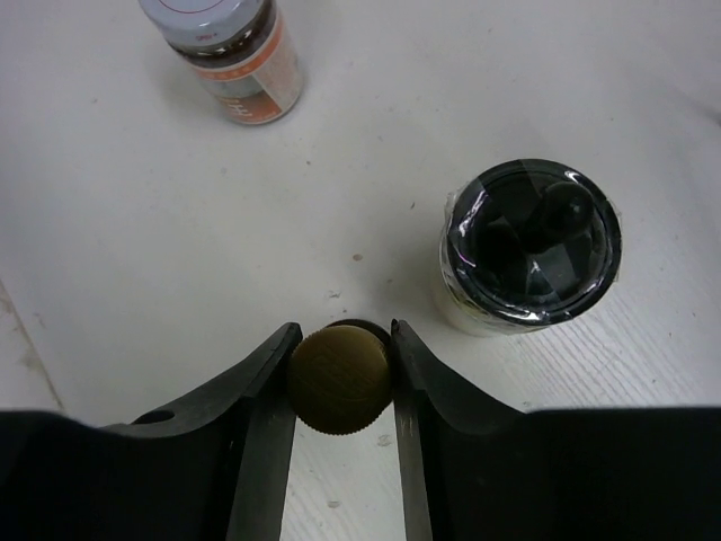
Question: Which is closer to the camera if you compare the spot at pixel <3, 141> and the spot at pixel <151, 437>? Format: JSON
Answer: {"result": "spot at pixel <151, 437>"}

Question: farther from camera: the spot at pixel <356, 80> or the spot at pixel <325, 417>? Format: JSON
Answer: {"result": "spot at pixel <356, 80>"}

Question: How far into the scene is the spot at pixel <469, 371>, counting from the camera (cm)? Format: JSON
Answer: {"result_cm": 25.6}

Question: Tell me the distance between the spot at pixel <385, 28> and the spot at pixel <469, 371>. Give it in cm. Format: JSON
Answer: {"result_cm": 22.7}

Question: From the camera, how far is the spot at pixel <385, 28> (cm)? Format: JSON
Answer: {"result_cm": 29.4}

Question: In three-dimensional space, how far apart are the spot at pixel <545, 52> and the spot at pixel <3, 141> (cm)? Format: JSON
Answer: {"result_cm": 37.4}

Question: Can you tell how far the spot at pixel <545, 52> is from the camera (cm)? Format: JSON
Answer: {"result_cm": 28.1}

